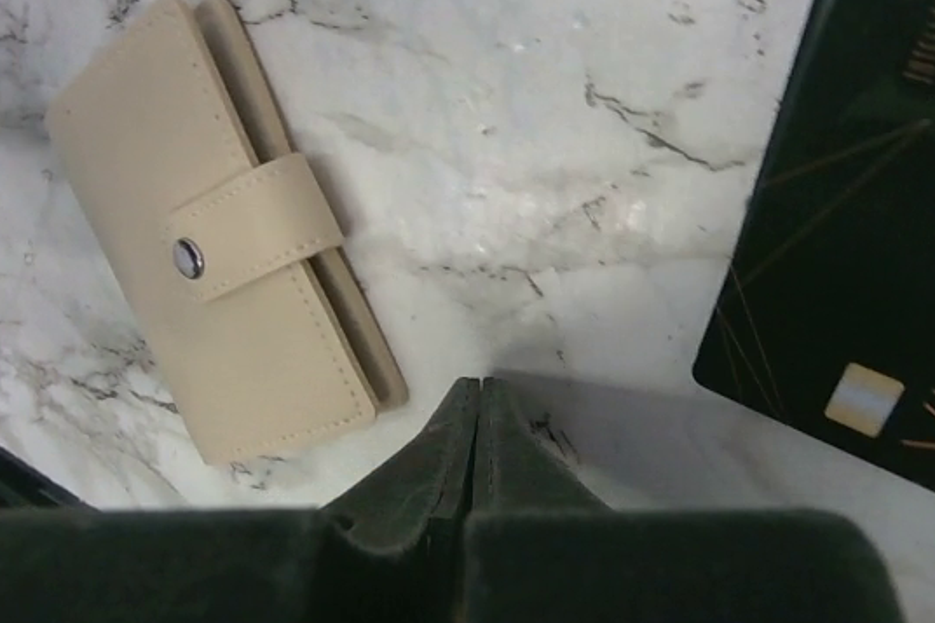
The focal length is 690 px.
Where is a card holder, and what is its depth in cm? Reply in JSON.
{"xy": [211, 217], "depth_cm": 15.3}
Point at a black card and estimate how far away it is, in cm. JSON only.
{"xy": [888, 321], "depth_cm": 10.4}
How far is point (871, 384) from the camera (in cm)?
10.8
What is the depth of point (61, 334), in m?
0.25
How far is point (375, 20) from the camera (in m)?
0.14
